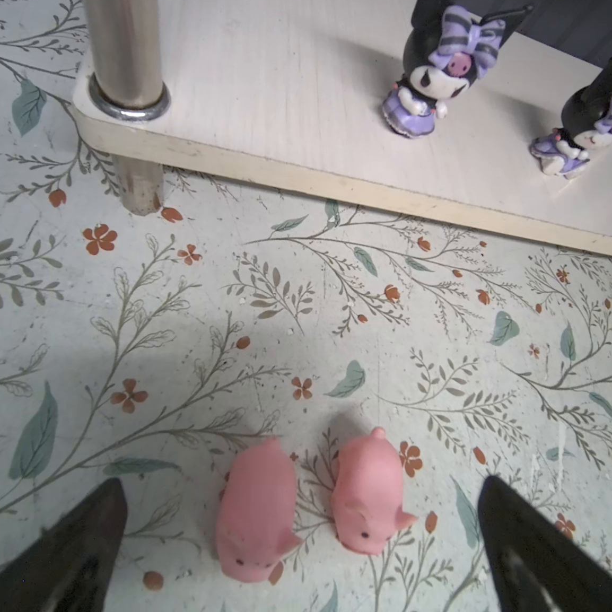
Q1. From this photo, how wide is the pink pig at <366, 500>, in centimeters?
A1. 3.3 centimeters

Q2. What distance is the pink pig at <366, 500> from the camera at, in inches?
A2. 6.1 inches

